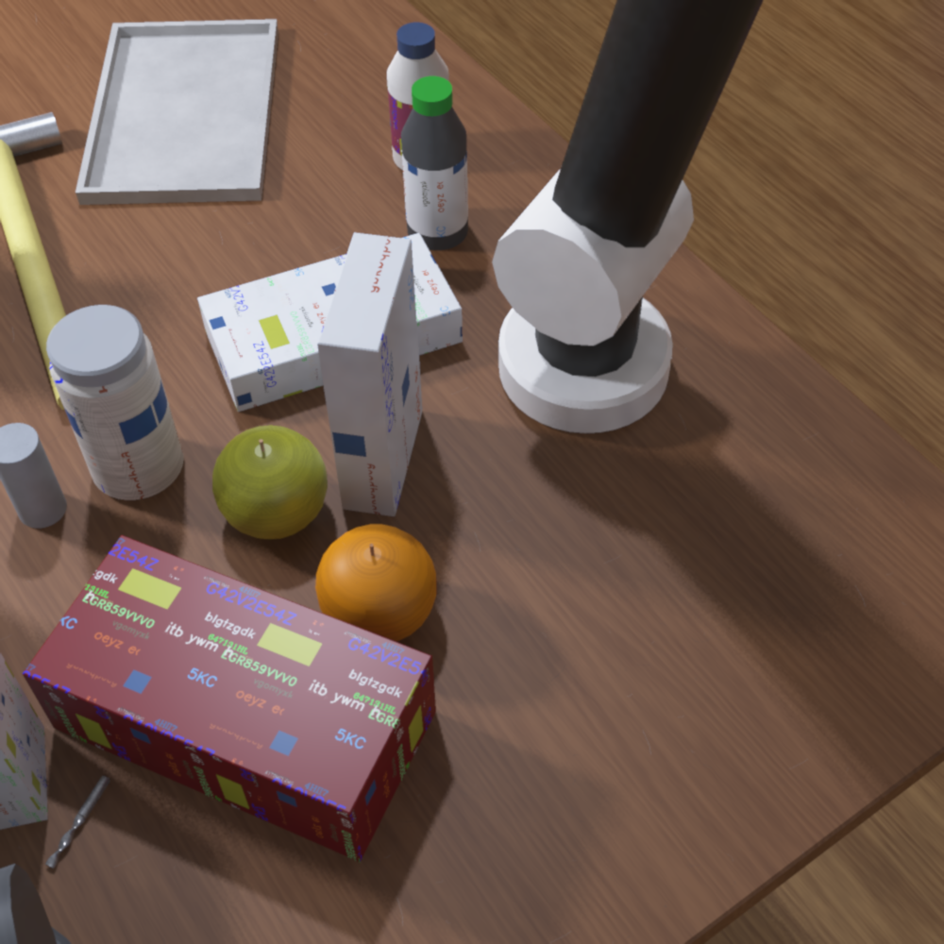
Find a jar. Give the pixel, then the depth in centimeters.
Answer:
(115,401), 86.1 centimeters

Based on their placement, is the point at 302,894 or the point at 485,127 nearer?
the point at 302,894

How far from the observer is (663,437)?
978 millimetres

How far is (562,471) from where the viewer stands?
96.1cm

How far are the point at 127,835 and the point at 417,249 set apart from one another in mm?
480

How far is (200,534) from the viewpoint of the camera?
93.2cm

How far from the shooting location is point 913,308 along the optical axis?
7.043 feet

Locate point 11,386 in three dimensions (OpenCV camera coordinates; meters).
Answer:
(-0.343, -0.064, 1.013)

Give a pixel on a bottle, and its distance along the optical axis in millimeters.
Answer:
[435, 166], 1024 millimeters

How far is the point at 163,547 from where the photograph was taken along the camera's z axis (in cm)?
92.6

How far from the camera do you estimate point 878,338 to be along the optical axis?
6.921ft

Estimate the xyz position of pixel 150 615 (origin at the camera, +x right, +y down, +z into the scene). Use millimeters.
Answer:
(-191, 86, 810)

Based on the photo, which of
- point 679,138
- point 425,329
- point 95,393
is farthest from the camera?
point 425,329

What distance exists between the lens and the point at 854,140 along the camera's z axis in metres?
2.387

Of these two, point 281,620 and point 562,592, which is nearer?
point 281,620

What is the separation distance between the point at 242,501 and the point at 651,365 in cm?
30.7

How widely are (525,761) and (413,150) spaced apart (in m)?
0.464

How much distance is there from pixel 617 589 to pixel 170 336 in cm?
40.0

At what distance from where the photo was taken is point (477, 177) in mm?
1145
